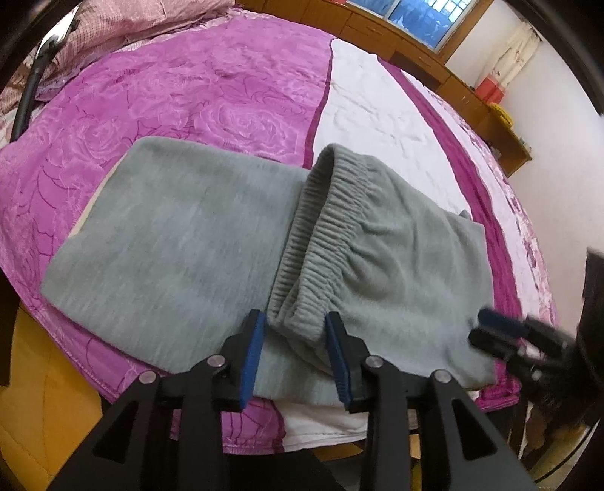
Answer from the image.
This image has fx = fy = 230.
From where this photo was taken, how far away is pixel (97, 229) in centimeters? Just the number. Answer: 9.8
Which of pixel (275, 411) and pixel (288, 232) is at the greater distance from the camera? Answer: pixel (288, 232)
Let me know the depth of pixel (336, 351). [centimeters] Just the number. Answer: 8.9
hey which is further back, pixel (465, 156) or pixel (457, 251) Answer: pixel (465, 156)
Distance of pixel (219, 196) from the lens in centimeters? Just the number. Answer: 13.8
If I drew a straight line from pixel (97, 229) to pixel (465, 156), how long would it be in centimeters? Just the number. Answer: 73.5
